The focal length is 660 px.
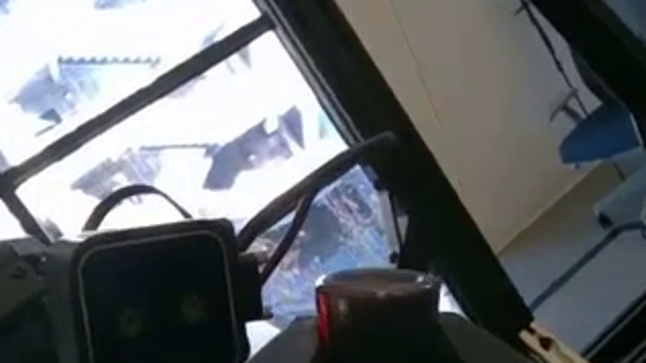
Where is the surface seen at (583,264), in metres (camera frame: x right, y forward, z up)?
(1.015, 2.583, -0.326)

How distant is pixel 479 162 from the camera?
9.956 feet

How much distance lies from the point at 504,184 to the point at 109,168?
1.80 meters

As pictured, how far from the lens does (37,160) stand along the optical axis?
2.86 m

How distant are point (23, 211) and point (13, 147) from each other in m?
0.28

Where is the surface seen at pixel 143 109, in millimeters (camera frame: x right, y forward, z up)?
(-813, 2994, 321)

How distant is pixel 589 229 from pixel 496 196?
439 mm

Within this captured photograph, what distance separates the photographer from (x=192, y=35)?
306.9cm

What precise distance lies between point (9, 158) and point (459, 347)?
10.078 ft

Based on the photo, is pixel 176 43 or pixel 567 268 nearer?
pixel 567 268

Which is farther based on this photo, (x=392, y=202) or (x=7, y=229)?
(x=7, y=229)

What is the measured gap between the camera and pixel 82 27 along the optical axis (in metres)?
2.95

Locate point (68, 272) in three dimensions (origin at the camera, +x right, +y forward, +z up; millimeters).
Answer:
(-70, 177, -25)

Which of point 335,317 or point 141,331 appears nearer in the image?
point 335,317

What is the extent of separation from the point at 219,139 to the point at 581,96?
1692mm

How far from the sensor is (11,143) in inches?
111.83

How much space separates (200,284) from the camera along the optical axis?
18.8 centimetres

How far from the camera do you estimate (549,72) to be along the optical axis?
3.12m

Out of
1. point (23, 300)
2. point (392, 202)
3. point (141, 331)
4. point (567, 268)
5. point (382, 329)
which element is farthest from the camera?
point (567, 268)

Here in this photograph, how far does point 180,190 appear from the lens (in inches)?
118.75

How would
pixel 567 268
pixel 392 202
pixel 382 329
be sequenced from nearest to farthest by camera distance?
pixel 382 329 < pixel 392 202 < pixel 567 268

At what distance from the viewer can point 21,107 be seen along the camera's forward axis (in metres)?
2.86

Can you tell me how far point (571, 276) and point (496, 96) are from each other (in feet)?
2.99
